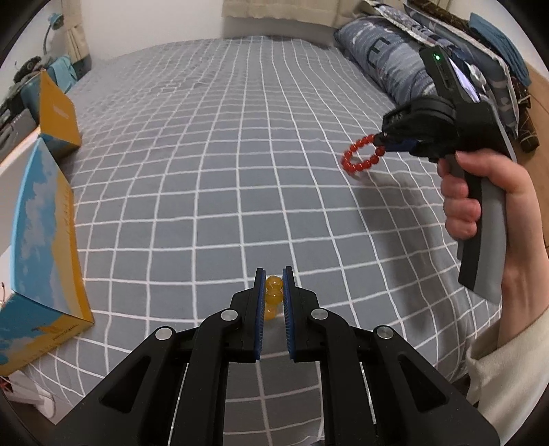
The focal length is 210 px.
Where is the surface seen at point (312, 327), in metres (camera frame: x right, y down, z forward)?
(0.015, 0.038, 0.071)

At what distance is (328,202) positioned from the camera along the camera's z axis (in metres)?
0.257

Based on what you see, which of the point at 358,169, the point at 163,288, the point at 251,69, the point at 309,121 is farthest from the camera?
the point at 251,69

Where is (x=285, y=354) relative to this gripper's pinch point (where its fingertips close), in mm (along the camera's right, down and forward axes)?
(11, 75, 25)

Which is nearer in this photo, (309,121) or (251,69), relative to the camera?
(309,121)

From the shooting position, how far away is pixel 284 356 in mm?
154

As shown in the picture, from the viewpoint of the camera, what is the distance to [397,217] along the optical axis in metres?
0.258

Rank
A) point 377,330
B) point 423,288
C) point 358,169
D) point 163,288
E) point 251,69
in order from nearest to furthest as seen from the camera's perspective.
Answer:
1. point 377,330
2. point 163,288
3. point 423,288
4. point 358,169
5. point 251,69

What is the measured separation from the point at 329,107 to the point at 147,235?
470 mm

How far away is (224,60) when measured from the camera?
61.6cm

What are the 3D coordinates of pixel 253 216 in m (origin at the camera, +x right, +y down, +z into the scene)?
(-0.022, -0.010, 0.233)

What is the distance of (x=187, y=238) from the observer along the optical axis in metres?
0.210

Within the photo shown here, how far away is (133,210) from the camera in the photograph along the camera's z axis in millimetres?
220

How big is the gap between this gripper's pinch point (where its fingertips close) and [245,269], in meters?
0.074

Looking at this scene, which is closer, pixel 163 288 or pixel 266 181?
pixel 163 288

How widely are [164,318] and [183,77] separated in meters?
0.696

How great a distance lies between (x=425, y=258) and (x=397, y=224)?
63 millimetres

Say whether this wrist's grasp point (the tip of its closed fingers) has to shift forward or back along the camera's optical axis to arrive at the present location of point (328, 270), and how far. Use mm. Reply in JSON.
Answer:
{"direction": "forward", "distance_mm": 77}

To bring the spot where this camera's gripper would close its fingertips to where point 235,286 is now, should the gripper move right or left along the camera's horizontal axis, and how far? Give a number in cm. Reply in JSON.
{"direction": "left", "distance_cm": 3.5}

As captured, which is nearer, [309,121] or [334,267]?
[334,267]

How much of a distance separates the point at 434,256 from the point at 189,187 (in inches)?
13.45

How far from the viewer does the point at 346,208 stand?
0.254 meters

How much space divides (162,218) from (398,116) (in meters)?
0.267

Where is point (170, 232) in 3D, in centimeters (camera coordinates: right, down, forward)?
(-11.2, 0.8, 21.1)

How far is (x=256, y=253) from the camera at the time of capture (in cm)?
21.0

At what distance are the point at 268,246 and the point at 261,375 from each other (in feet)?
0.413

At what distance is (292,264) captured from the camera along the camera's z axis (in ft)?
0.681
